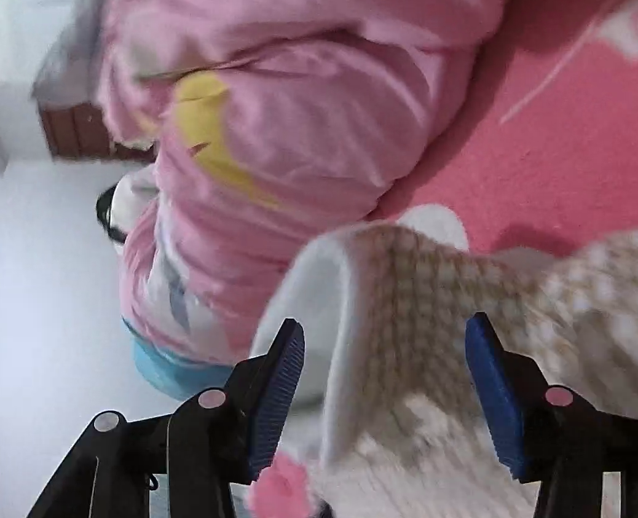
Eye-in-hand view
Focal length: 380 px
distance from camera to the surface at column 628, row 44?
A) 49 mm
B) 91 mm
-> B
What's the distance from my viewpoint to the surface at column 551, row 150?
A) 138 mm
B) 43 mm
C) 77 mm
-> A
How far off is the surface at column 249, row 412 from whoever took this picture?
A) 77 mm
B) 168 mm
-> A
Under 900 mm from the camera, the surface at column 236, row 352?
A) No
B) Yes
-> B
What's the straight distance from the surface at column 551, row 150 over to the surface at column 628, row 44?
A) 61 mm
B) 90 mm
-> A
